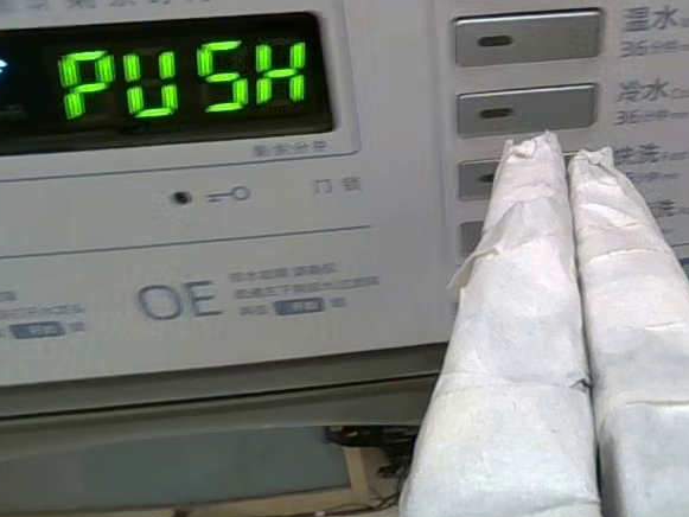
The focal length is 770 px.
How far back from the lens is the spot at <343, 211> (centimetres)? 15.8 centimetres
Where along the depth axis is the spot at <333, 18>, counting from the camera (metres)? 0.131 metres
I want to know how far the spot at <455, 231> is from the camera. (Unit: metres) 0.165 metres
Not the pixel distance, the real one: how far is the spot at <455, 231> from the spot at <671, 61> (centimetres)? 5.7 centimetres
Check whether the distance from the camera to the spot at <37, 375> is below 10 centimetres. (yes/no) no
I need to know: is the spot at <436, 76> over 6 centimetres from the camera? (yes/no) yes
